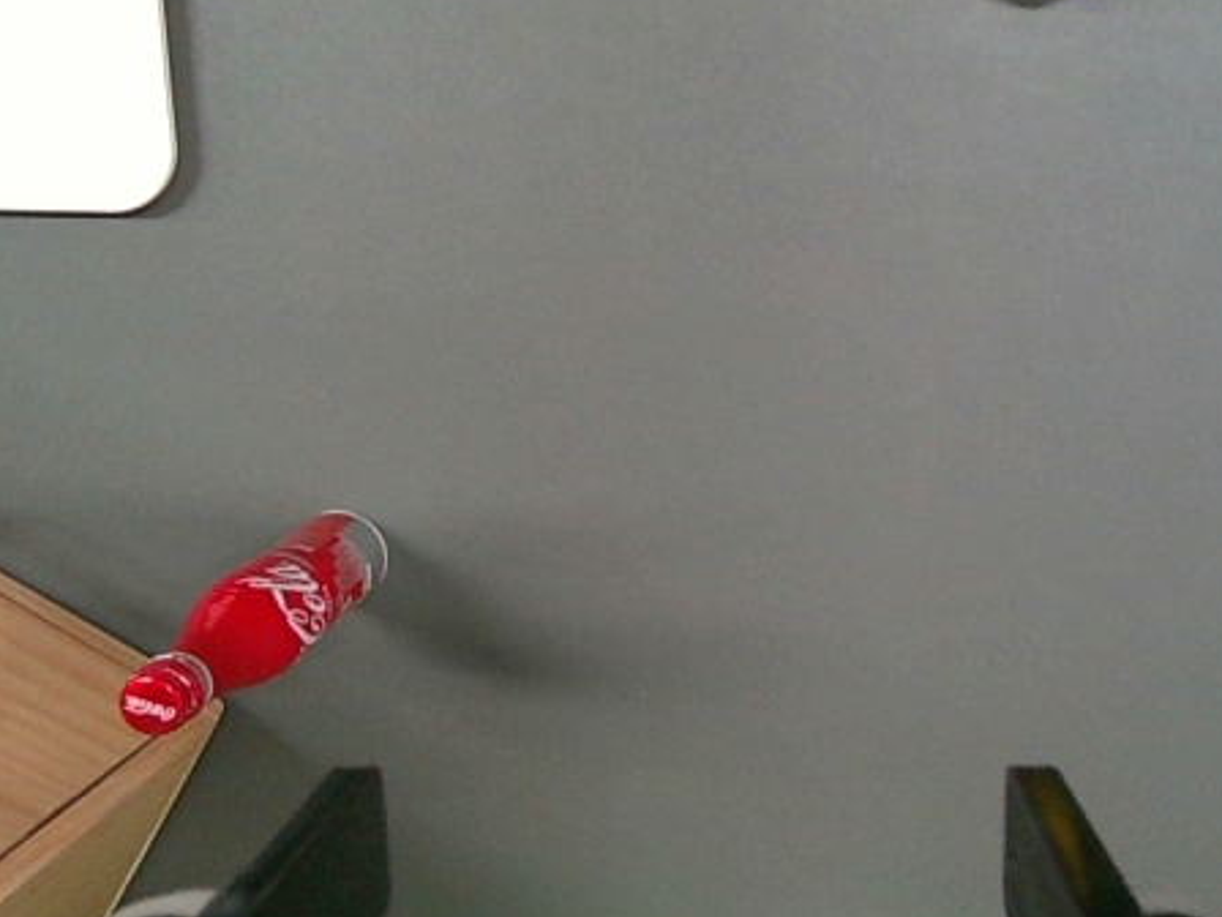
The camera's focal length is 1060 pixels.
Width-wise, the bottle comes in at 50 millimeters.
